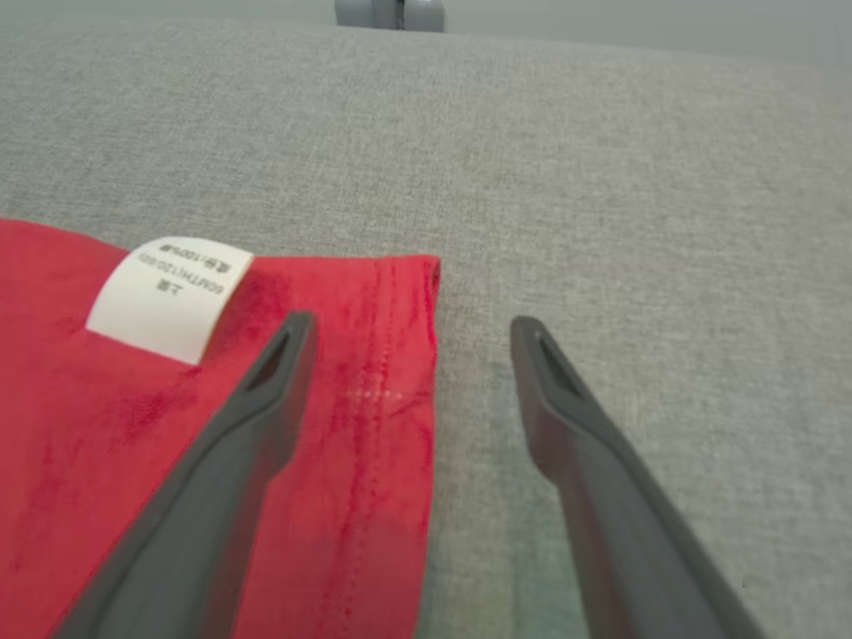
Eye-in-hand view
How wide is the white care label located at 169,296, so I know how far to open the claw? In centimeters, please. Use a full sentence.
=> The width of the white care label located at 169,296 is 2.5 centimeters.
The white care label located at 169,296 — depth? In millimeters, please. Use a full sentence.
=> From the viewpoint of this photo, the white care label located at 169,296 is 107 millimeters away.
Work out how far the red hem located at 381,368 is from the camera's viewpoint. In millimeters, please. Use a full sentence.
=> From the viewpoint of this photo, the red hem located at 381,368 is 116 millimeters away.
